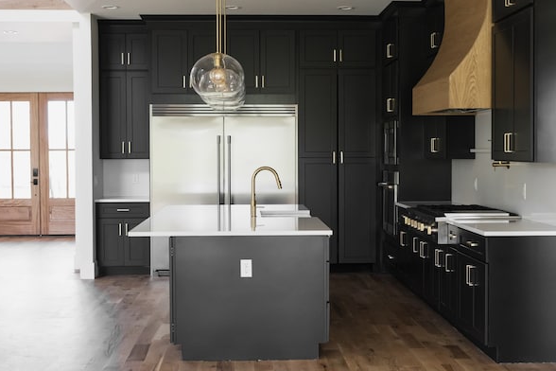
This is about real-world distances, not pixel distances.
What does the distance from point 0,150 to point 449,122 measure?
7.14 metres

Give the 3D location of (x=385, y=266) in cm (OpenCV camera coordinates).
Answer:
(112, 84, 737)

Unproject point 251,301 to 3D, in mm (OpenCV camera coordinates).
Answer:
(-161, 717, 4365)

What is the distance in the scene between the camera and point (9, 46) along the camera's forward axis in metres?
9.97

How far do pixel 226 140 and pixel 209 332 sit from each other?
325cm

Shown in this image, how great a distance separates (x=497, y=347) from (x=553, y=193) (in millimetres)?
1068

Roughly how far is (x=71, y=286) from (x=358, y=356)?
138 inches

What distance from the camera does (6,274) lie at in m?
7.56

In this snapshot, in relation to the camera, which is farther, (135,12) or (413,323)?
(135,12)

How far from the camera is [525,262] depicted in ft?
14.1

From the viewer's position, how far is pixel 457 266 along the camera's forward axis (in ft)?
15.9

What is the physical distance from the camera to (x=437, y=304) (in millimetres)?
5402

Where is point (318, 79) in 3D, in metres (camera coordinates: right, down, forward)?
(0.42, -1.12, 7.43)

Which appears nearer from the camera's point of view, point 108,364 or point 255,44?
point 108,364

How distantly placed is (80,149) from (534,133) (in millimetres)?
4638

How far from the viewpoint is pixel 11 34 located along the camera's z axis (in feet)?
25.0

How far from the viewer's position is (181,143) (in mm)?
7318

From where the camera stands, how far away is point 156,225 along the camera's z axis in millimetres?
4434

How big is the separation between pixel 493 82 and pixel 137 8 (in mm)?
3625

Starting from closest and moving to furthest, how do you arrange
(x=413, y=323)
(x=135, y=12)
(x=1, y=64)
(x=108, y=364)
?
(x=108, y=364), (x=413, y=323), (x=135, y=12), (x=1, y=64)

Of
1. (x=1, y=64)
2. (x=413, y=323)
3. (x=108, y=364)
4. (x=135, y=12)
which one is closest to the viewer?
(x=108, y=364)

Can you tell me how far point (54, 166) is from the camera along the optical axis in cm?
1057
